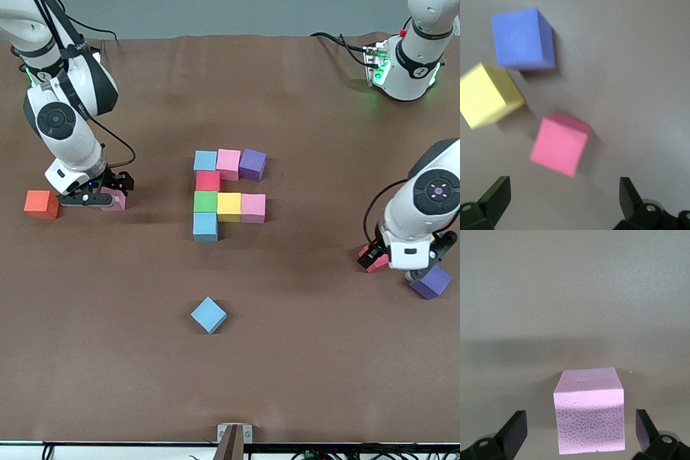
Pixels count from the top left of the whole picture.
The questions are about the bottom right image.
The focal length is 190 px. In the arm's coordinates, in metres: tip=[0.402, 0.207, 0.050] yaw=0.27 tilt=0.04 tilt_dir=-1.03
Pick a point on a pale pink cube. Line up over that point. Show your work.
Pale pink cube: pixel (590, 409)
Where the gripper would land: (581, 413)
Gap right in the image ≈ 0.008 m
Gap up in the image ≈ 0.006 m
Image right, in the arm's axes = (cos(yaw), sin(yaw)) = (cos(0.27), sin(0.27)) = (0.964, 0.267)
Image up, in the arm's axes = (-sin(yaw), cos(yaw)) = (-0.267, 0.964)
Move = gap right × image right + gap up × image up = 0.008 × (0.964, 0.267) + 0.006 × (-0.267, 0.964) = (0.006, 0.008) m
New position = tip + move = (0.402, 0.207) + (0.006, 0.008) = (0.408, 0.215) m
Distance to move = √(0.006² + 0.008²) = 0.010 m
Lined up already (within 0.02 m)? 0.010 < 0.02, so yes
